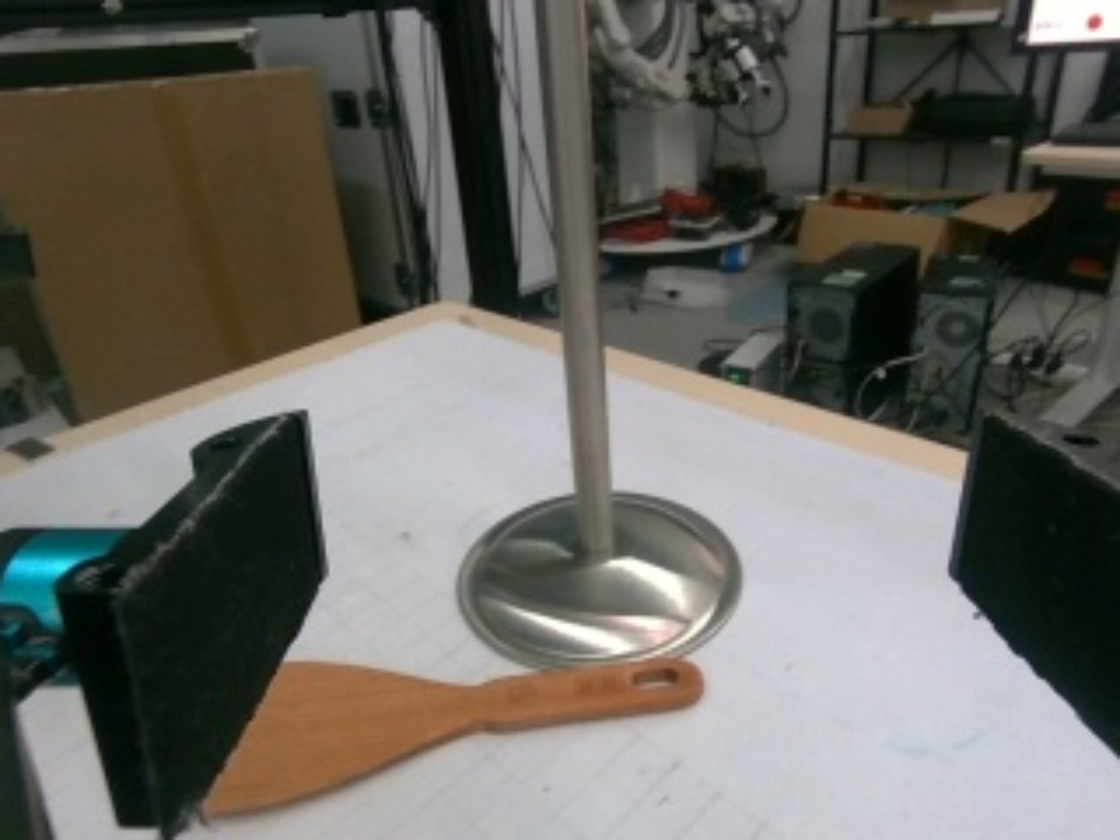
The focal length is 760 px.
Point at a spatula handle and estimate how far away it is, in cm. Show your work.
Location: (645, 687)
Endpoints: (485, 706), (701, 679)
Size in pixels = sqrt((701 - 485)**2 + (706 - 679)**2) = 218 px
Real size ~ 9.1 cm
Distance from the camera = focal length * real size / size in pixels = 760 * 9.1 / 218 = 31.7 cm
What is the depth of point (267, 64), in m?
2.437
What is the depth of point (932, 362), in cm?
168.3
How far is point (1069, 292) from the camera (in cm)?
249.6
